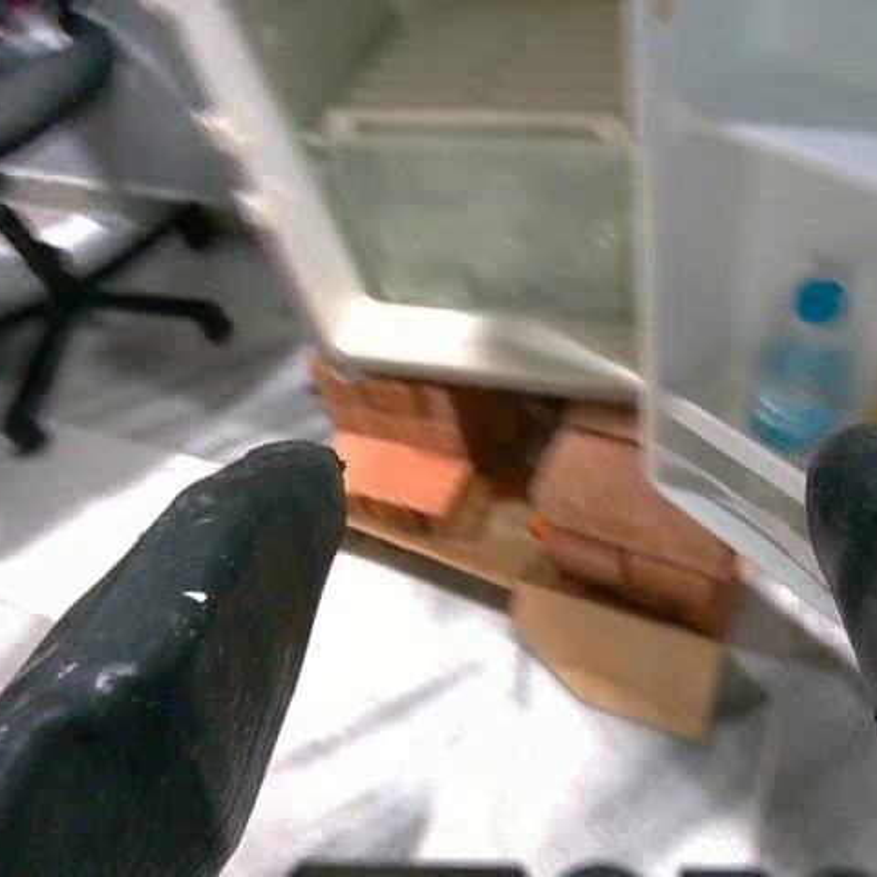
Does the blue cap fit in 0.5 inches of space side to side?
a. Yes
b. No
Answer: b. No
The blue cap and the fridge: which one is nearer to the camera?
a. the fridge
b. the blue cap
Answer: a. the fridge
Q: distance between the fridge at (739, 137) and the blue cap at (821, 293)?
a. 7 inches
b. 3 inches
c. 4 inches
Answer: c. 4 inches
